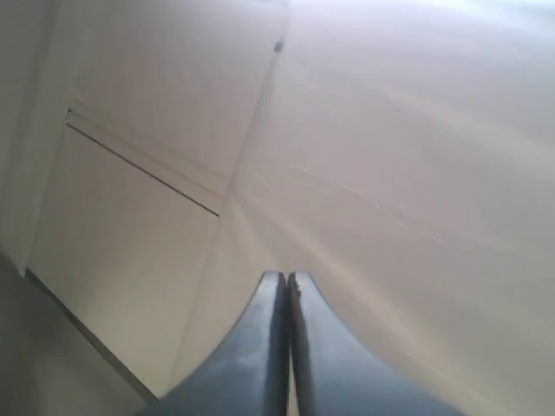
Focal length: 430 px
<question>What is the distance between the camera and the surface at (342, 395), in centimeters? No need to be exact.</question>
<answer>Approx. 6 cm</answer>
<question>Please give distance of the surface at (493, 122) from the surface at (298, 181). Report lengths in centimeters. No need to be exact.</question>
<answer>Approx. 33 cm</answer>
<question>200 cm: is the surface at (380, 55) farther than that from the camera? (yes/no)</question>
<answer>No</answer>
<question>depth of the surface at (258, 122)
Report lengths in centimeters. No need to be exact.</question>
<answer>Approx. 85 cm</answer>
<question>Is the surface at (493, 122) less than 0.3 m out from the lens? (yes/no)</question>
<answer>No</answer>
